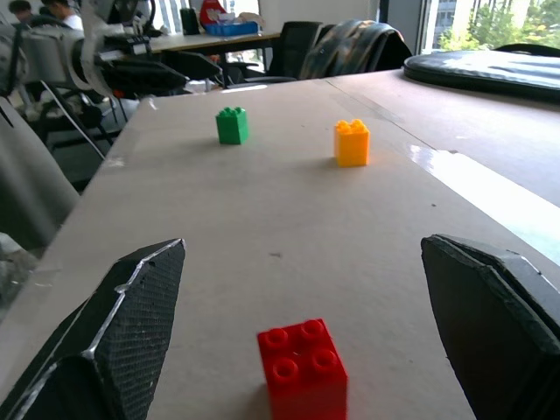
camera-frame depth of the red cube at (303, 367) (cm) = 13.3
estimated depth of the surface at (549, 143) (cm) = 36.3
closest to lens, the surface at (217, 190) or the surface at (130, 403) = surface at (130, 403)
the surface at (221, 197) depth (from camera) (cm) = 32.8
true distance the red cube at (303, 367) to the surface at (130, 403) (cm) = 8.2
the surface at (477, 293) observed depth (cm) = 7.2
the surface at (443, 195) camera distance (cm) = 29.3
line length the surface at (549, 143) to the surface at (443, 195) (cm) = 17.6
